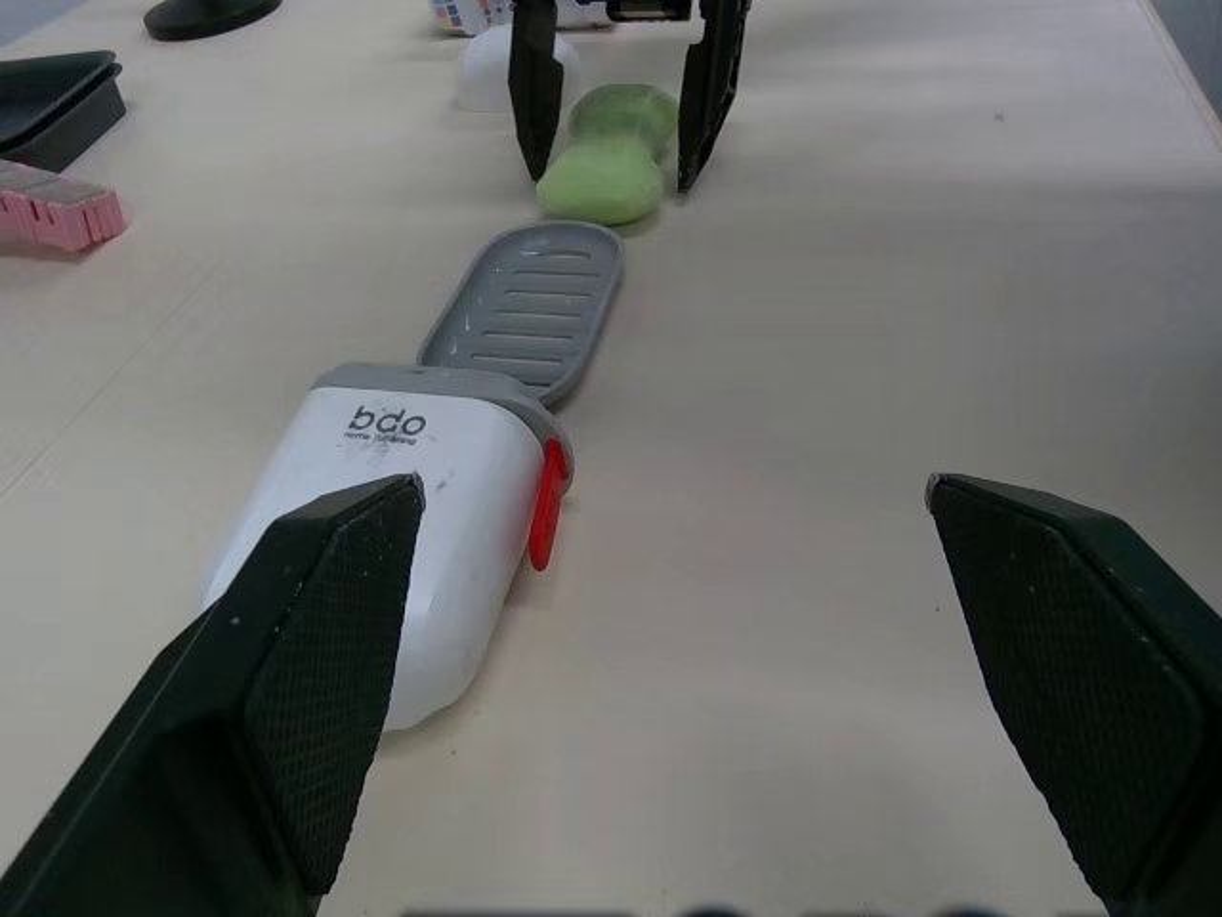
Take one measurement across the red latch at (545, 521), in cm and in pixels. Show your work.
Actual size ≈ 3.3 cm
Opposite edges: (537, 570), (559, 444)
Apparent size = √((559 - 537)² + (570 - 444)²) = 128 px
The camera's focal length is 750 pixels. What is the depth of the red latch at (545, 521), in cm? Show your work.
Depth = focal length × actual size / apparent size = 750 × 3.3 / 128 = 19.3 cm
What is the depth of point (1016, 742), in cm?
8.2
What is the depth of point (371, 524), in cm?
8.3
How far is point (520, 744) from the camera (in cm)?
16.4
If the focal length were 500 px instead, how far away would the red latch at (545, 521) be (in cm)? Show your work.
Depth = focal length × actual size / apparent size = 500 × 3.3 / 128 = 12.9 cm
